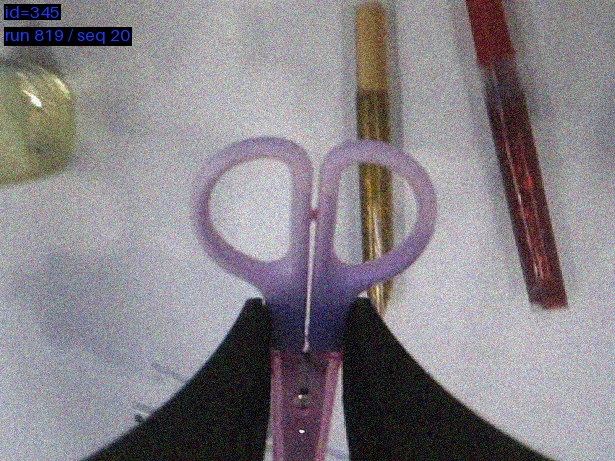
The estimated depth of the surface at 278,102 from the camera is 22.2 cm.
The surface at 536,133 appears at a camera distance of 18.7 cm.
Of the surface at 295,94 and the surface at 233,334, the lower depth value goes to the surface at 233,334.
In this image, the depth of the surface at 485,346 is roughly 21.5 cm.
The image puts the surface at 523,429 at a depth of 21.7 cm.
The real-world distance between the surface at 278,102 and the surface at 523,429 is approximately 18.8 cm.
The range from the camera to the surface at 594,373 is 20.1 cm.
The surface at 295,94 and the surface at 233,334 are 14.5 cm apart.
